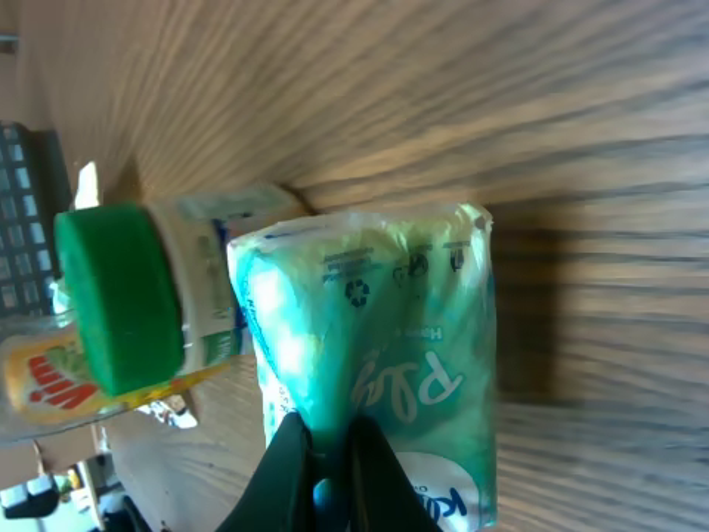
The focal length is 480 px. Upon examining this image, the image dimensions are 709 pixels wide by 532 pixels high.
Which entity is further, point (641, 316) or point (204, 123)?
point (204, 123)

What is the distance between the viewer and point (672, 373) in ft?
0.33

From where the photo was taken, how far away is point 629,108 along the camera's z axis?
0.311 ft

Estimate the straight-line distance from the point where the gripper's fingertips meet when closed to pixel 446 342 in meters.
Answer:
0.03

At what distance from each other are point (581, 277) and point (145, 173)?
13.02 inches

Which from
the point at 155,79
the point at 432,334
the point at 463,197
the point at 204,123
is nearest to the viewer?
the point at 432,334

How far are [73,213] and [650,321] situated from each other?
16.1 centimetres

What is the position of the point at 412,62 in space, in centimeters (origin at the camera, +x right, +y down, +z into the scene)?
(1.6, -5.7, 13.5)

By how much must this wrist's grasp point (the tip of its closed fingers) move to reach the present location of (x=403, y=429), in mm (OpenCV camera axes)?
(12, -1, 3)

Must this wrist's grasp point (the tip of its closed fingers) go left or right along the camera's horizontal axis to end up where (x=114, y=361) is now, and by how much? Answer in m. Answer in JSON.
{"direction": "left", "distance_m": 0.071}

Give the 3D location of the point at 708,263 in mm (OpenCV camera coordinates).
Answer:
(66, 0, 90)

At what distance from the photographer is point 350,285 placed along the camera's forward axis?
8.8 cm

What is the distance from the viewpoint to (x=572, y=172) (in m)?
0.11

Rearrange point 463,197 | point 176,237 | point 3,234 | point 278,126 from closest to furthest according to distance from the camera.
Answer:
point 463,197 → point 176,237 → point 278,126 → point 3,234

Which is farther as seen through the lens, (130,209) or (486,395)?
(130,209)

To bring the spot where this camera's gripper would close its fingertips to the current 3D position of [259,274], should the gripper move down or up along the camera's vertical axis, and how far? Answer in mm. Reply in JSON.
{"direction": "up", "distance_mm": 33}

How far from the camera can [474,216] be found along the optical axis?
0.10 metres

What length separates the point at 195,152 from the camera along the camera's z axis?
0.27 meters

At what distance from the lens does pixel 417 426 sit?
0.10m

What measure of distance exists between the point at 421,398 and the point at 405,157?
76 millimetres

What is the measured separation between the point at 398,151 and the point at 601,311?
0.07m

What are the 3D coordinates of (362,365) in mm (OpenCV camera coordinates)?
(1, 19, 91)

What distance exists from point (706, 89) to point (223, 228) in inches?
5.26

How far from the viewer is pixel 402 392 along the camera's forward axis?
0.10 m

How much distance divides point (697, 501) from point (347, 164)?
13.0 centimetres

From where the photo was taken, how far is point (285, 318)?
86mm

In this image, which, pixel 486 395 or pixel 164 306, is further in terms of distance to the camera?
pixel 164 306
